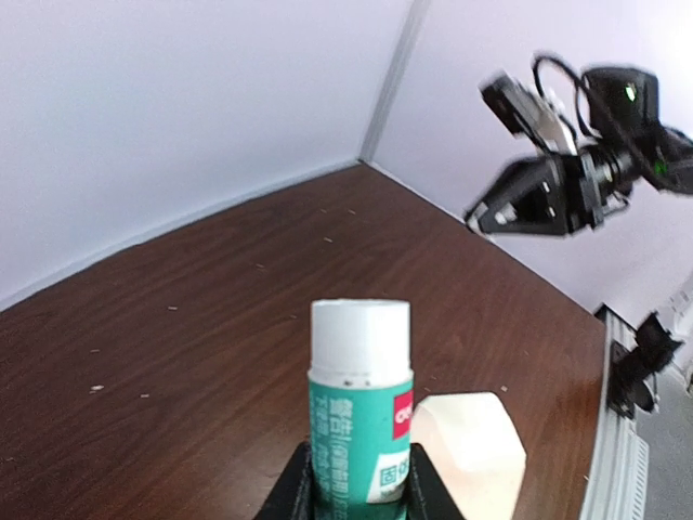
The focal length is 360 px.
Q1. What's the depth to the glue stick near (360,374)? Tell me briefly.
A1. Close to 0.066m.

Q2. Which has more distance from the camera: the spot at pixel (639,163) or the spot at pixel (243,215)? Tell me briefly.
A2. It would be the spot at pixel (243,215).

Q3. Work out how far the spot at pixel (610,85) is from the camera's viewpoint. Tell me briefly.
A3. About 0.235m.

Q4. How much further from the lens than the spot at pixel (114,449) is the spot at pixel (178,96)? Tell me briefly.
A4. Around 0.153m deeper.

